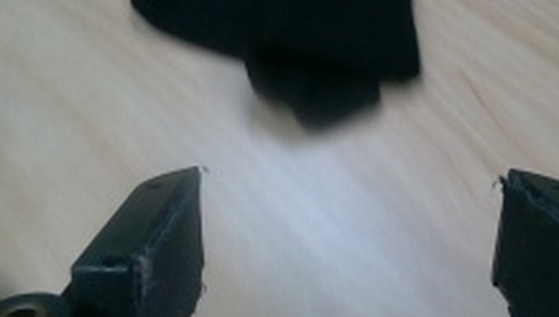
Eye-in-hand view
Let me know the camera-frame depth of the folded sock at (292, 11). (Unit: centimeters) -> 24.0
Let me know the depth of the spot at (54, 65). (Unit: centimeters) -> 25.7
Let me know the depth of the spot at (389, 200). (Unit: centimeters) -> 22.2
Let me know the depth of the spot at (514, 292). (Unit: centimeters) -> 9.2
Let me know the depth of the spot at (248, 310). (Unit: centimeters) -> 19.6
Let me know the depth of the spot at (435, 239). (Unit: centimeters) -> 21.3
